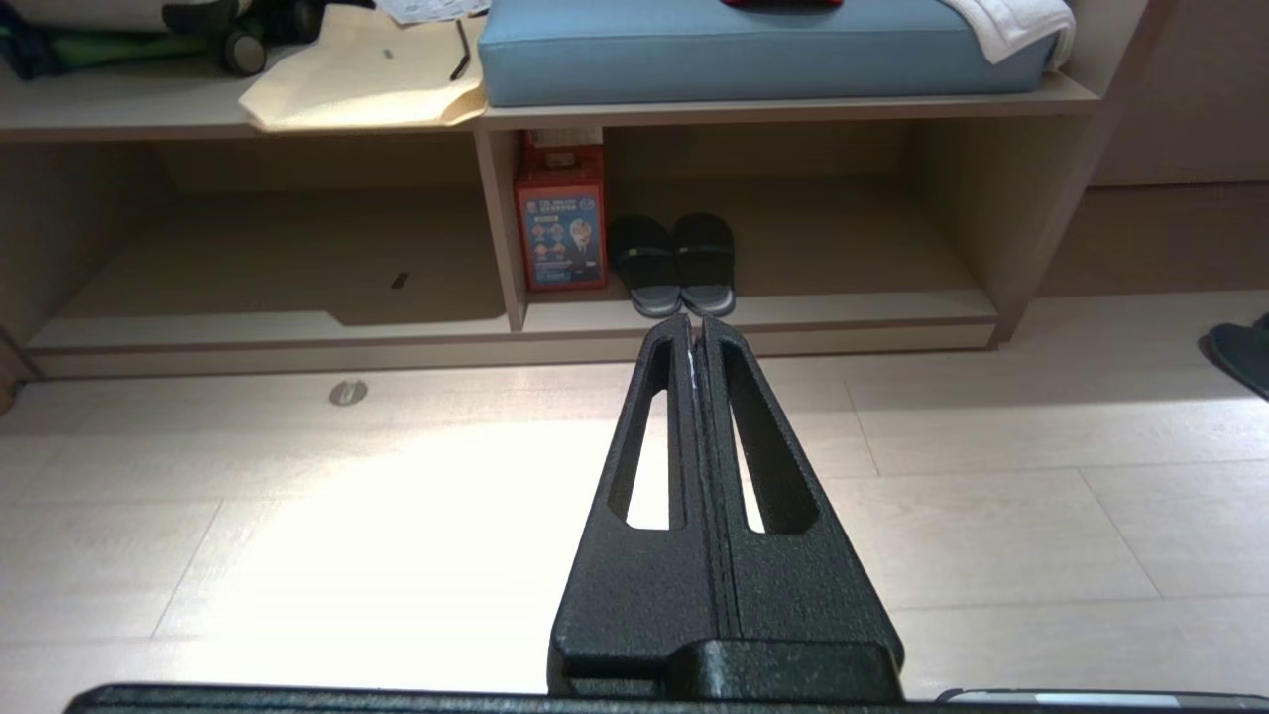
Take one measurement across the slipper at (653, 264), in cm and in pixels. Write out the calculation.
Physical size ≈ 9.9 cm
Opposite edges: (617, 270), (674, 262)
Apparent size = √((674 − 617)² + (270 − 262)²) = 58 px
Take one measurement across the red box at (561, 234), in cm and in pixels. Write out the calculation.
Physical size ≈ 22.8 cm
Opposite edges: (558, 149), (563, 288)
Apparent size = √((563 − 558)² + (288 − 149)²) = 139 px
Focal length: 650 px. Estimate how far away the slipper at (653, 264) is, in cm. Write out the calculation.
Depth = focal length × physical size / apparent size = 650 × 9.9 / 58 = 110.9 cm
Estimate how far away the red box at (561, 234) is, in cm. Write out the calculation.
Depth = focal length × physical size / apparent size = 650 × 22.8 / 139 = 106.6 cm
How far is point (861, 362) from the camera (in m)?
1.084
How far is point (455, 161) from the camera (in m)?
1.356
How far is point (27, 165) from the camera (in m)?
1.039
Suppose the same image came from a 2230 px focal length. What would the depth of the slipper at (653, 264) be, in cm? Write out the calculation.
Depth = focal length × physical size / apparent size = 2230 × 9.9 / 58 = 380.6 cm
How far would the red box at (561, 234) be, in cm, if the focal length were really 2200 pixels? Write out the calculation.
Depth = focal length × physical size / apparent size = 2200 × 22.8 / 139 = 360.9 cm
